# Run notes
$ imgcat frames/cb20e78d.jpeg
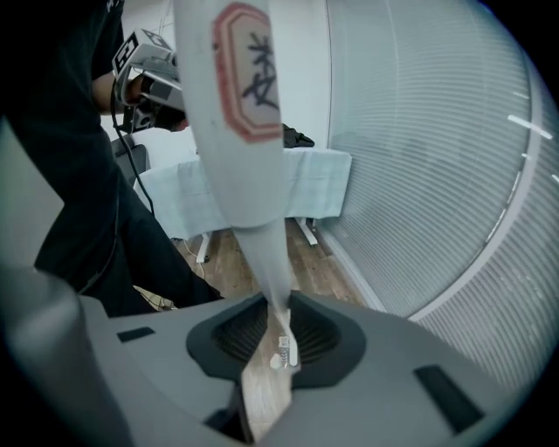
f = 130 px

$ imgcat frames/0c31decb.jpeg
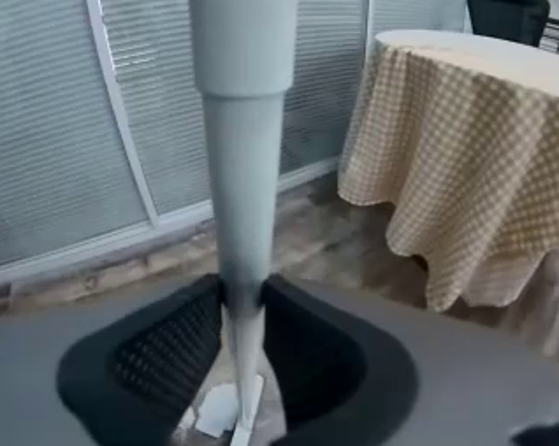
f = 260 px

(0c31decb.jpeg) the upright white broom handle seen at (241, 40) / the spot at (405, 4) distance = 1503 mm
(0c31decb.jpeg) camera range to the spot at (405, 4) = 968 mm
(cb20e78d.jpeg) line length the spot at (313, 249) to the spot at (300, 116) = 1129 mm
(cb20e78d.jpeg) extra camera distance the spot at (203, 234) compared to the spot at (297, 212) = 259 mm
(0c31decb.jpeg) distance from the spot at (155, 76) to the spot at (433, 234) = 908 mm
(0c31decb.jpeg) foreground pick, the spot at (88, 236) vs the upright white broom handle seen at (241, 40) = the upright white broom handle seen at (241, 40)
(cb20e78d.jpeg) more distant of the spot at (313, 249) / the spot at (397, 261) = the spot at (313, 249)
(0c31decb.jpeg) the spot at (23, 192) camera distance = 691 mm
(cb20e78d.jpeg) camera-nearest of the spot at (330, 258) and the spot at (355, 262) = the spot at (355, 262)
